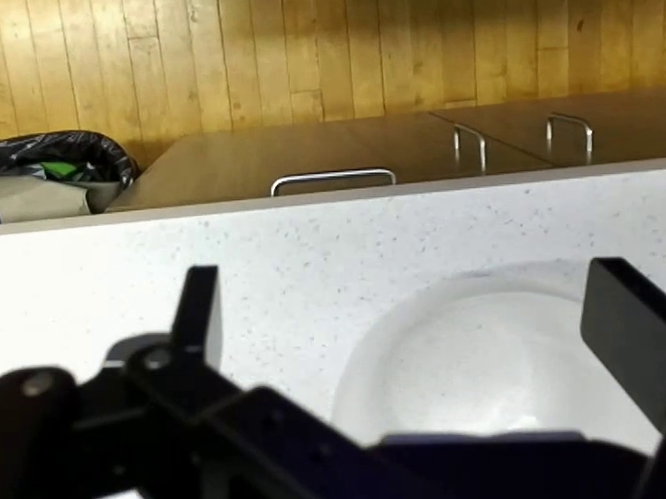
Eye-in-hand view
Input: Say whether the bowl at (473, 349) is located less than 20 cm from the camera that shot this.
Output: No.
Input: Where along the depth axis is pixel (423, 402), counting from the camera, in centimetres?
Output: ~48.9 cm.
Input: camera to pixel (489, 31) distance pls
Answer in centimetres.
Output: ~125.8 cm.
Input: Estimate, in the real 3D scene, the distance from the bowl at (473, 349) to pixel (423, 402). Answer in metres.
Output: ~0.051 m.
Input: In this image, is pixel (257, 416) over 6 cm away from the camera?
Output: Yes.
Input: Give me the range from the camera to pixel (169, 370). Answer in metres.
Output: ~0.112 m.
